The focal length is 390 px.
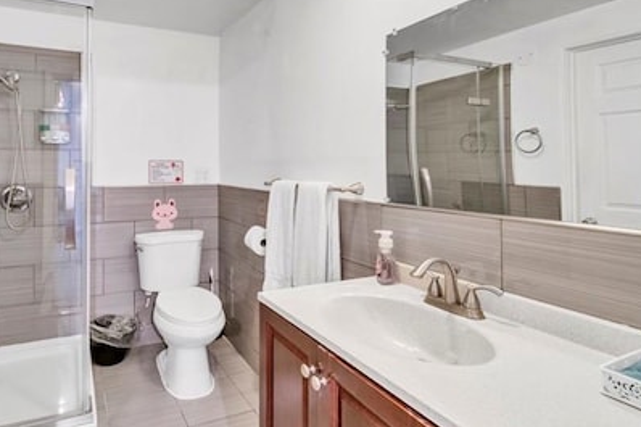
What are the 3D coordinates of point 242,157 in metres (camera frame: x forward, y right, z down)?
(2.48, -0.53, -0.38)

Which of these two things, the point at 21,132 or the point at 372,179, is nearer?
the point at 372,179

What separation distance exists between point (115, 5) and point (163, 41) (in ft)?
1.49

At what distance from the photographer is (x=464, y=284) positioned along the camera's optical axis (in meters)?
1.20

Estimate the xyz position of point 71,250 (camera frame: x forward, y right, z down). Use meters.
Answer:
(2.09, -1.46, 0.22)

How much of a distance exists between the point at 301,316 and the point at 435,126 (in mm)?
740

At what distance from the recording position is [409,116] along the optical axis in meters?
1.38

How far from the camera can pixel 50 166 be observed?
6.68ft

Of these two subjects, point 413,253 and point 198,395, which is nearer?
point 413,253

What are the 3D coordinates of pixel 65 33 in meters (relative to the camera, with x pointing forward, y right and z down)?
(1.83, -1.41, -1.00)

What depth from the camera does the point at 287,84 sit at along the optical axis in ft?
6.49

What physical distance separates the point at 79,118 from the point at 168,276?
1.11 meters

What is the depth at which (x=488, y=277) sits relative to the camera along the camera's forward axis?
1.18 meters

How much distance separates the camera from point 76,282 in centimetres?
208

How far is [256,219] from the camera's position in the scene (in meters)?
2.27

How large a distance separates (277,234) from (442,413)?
1.12m

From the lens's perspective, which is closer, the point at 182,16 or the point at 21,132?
the point at 21,132

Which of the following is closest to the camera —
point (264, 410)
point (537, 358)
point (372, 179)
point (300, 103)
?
point (537, 358)

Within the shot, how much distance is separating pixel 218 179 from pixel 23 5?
1621 millimetres

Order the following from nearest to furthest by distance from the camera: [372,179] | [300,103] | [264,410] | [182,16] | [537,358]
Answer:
1. [537,358]
2. [264,410]
3. [372,179]
4. [300,103]
5. [182,16]

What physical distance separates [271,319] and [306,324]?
8.2 inches

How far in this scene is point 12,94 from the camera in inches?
73.7

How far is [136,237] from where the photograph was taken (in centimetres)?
241
